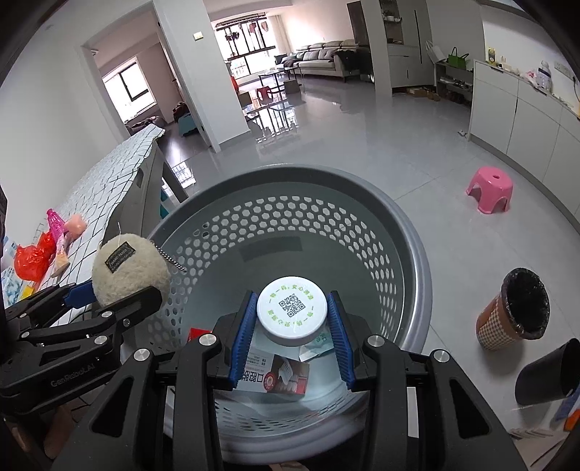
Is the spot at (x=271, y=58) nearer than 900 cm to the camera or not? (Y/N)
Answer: Y
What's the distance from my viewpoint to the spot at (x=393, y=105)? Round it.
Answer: 212 cm
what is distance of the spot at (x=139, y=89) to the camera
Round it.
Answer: 359 cm
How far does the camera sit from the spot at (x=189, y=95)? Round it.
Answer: 162 cm
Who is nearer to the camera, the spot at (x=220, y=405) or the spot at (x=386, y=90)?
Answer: The spot at (x=220, y=405)
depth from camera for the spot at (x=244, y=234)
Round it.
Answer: 29 cm
